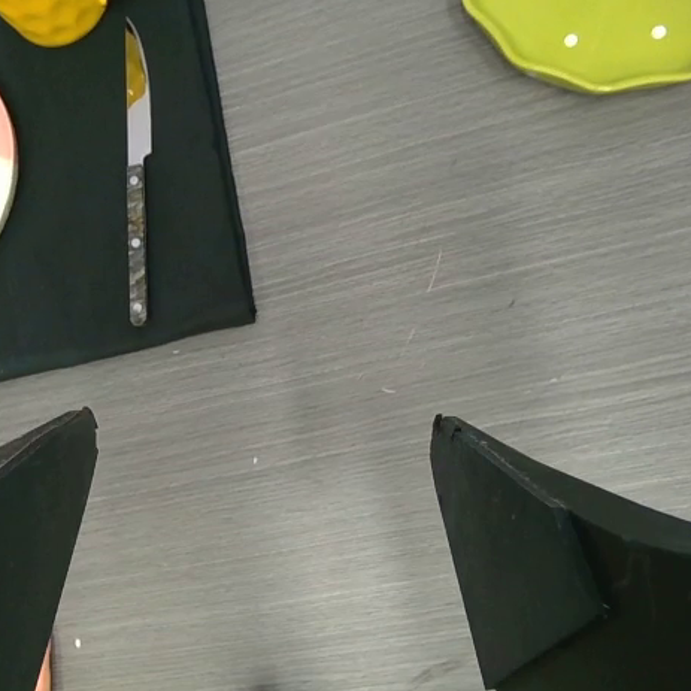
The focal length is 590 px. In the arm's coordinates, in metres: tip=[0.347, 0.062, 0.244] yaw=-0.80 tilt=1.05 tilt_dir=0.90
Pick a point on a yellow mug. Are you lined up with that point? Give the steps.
Yellow mug: pixel (66, 29)
Where the gripper would land, going straight down: (344, 442)
Gap right in the picture ≈ -0.192 m
Gap up in the picture ≈ 0.296 m
Picture right, in the arm's axes = (cos(yaw), sin(yaw)) = (cos(-0.80), sin(-0.80)) = (0.697, -0.717)
Picture up, in the arm's axes = (-sin(yaw), cos(yaw)) = (0.717, 0.697)
Move = gap right × picture right + gap up × picture up = -0.192 × (0.697, -0.717) + 0.296 × (0.717, 0.697) = (0.078, 0.344) m
Target = tip + move = (0.347, 0.062) + (0.078, 0.344) = (0.425, 0.406) m
Length of the move = √(0.078² + 0.344²) = 0.353 m
Lined up (within 0.02 m)? 0.353 ≥ 0.02, so no
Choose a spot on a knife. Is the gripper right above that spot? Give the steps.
Knife: pixel (136, 67)
Where the gripper would land, going straight down: (344, 442)
Gap right in the picture ≈ -0.143 m
Gap up in the picture ≈ 0.269 m
Picture right, in the arm's axes = (cos(yaw), sin(yaw)) = (cos(-0.80), sin(-0.80)) = (0.697, -0.717)
Picture up, in the arm's axes = (-sin(yaw), cos(yaw)) = (0.717, 0.697)
Move = gap right × picture right + gap up × picture up = -0.143 × (0.697, -0.717) + 0.269 × (0.717, 0.697) = (0.093, 0.290) m
Target = tip + move = (0.347, 0.062) + (0.093, 0.290) = (0.440, 0.352) m
Length of the move = √(0.093² + 0.290²) = 0.305 m
Lined up (within 0.02 m)? 0.305 ≥ 0.02, so no
